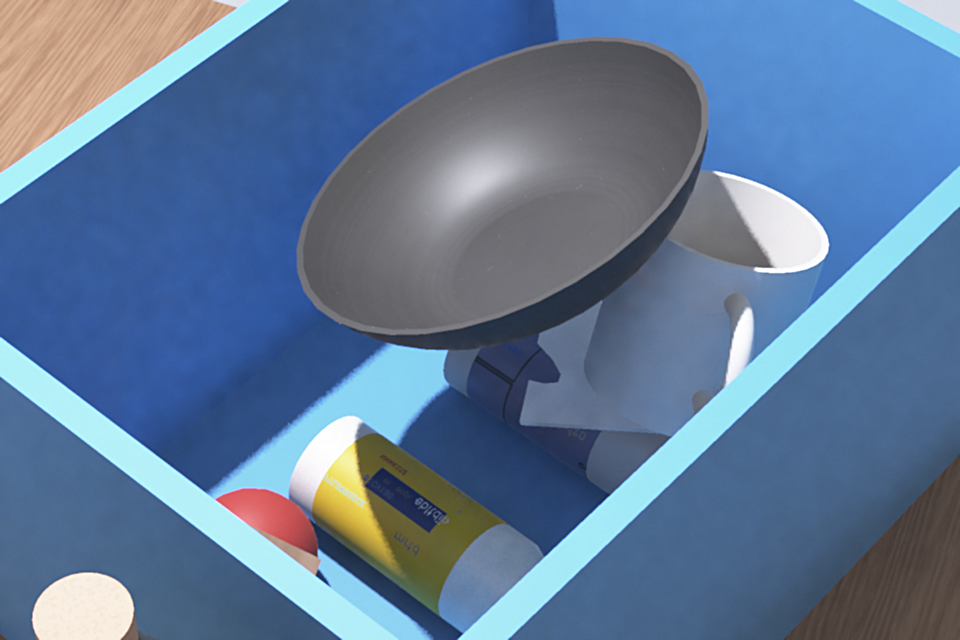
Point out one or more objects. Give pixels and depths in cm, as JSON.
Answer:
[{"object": "mug", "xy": [704, 302], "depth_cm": 99.6}, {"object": "bottle", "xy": [409, 522], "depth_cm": 105.9}]

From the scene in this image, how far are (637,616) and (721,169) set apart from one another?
32.5cm

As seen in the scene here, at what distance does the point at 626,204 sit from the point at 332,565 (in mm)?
227

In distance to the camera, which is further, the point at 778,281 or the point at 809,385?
the point at 778,281

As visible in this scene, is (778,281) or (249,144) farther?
(249,144)

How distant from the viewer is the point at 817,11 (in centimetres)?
105.7

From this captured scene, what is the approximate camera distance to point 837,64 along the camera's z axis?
106.8 cm

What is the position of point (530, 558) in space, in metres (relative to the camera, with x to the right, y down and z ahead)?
(0.022, 0.105, 1.049)

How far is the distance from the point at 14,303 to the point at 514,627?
0.29m

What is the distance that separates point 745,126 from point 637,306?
16.1cm

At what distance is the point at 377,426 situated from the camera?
3.795ft

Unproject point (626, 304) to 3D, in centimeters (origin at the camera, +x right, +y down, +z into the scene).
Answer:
(6.3, -0.7, 102.1)

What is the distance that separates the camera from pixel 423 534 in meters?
1.05

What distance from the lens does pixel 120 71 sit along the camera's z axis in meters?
1.33

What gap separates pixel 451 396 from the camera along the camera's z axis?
1.17 metres

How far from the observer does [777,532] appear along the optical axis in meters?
0.99

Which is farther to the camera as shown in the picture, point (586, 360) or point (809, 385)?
point (586, 360)

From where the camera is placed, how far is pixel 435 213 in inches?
41.51
